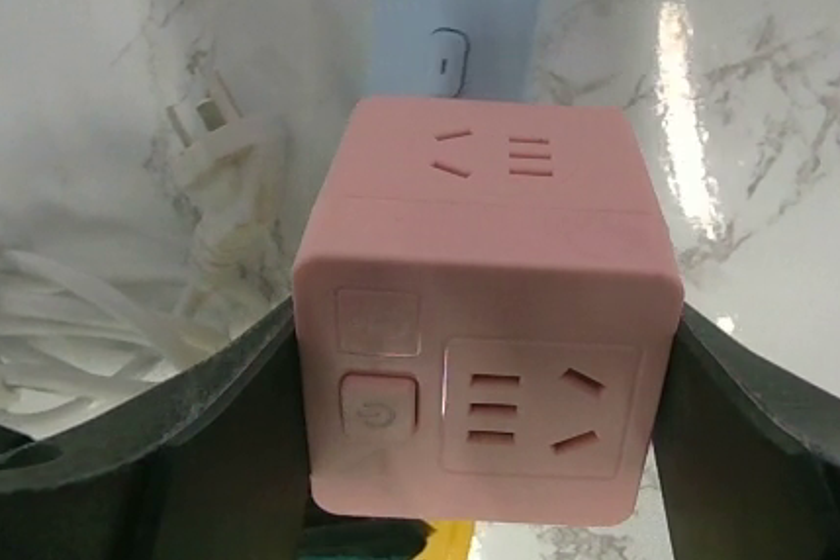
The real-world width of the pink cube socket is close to 5.7 cm.
